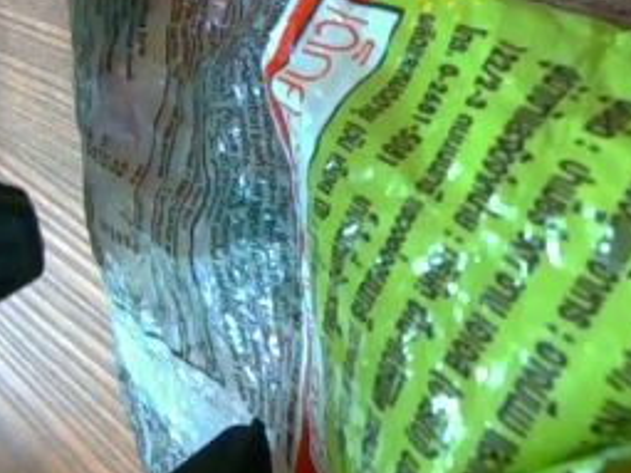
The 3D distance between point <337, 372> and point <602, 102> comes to 3.9 cm.
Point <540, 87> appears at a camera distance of 7.6 cm.
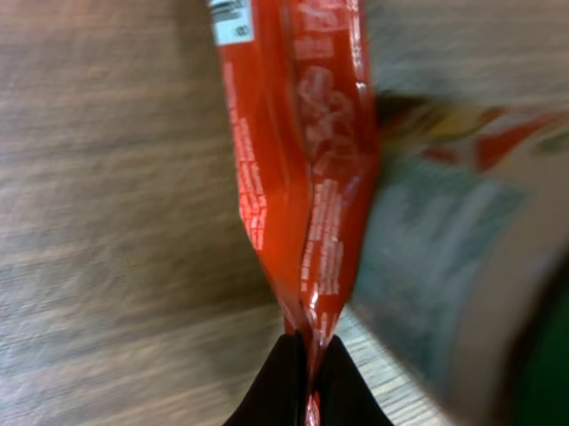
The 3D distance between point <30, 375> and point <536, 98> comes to 15.6 cm.
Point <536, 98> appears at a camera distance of 11.4 cm.
